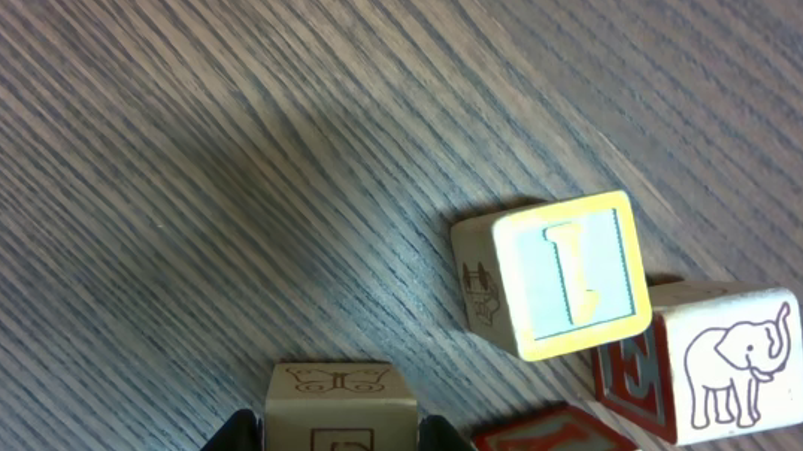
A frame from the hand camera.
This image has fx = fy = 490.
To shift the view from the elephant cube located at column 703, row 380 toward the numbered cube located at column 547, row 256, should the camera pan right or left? left
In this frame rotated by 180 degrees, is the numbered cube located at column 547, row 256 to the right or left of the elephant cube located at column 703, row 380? right
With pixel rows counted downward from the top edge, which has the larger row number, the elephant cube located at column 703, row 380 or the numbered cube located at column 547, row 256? the elephant cube
